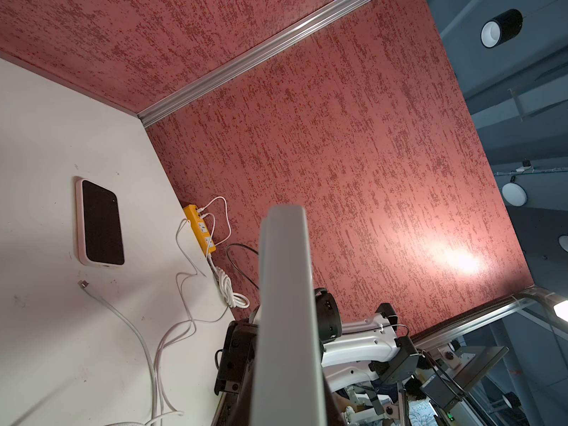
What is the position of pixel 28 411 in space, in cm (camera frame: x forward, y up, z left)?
(24.8, -19.2, 26.3)

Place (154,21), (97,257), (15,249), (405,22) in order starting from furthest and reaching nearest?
(405,22) → (154,21) → (97,257) → (15,249)

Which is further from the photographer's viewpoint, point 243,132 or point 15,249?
point 243,132

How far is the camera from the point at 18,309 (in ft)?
0.900

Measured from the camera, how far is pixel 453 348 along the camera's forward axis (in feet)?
2.761

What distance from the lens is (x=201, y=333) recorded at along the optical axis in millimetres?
570

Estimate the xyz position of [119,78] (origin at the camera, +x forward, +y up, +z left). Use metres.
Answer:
(0.589, 0.310, 0.406)

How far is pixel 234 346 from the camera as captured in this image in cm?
23.0

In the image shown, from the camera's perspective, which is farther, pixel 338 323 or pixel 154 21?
pixel 154 21

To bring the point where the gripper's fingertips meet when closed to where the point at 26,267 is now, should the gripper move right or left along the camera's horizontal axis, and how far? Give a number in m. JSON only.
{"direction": "left", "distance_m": 0.320}

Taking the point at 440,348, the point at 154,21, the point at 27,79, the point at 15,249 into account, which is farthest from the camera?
the point at 440,348

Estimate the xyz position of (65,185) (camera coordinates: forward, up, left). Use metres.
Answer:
(0.396, 0.042, 0.361)

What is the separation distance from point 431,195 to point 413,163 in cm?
11.5

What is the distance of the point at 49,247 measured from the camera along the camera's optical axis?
33.3 centimetres

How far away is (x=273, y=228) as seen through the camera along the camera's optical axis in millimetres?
74

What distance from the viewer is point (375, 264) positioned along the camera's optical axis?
80.5 centimetres

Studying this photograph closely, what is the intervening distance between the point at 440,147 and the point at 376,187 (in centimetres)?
23.3

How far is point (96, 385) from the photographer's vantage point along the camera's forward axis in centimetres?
31.7

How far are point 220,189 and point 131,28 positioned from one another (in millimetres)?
434

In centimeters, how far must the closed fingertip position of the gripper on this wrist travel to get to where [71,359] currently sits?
36.0

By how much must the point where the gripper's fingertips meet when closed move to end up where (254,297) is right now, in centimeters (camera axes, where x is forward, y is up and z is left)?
(73.6, -22.5, 10.4)

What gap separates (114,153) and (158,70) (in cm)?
24.4

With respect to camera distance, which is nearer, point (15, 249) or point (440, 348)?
point (15, 249)

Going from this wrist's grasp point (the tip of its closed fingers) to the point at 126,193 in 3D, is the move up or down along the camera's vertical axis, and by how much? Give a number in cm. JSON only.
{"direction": "up", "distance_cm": 9.0}

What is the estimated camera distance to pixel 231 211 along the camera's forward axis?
0.810 m

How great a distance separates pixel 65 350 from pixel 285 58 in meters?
0.819

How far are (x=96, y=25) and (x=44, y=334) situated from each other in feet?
1.614
